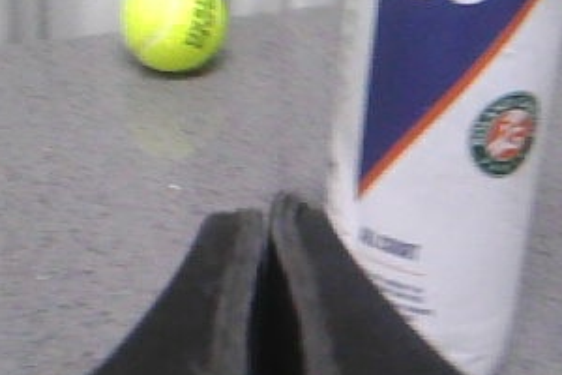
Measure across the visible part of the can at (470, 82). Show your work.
True size ≈ 6.7 cm
Edge pixels: (342, 59), (550, 97)
Size in pixels = sqrt((550 - 342)^2 + (97 - 59)^2) = 211 px
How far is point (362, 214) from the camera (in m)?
0.310
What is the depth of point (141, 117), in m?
0.538
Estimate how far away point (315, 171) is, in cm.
49.3
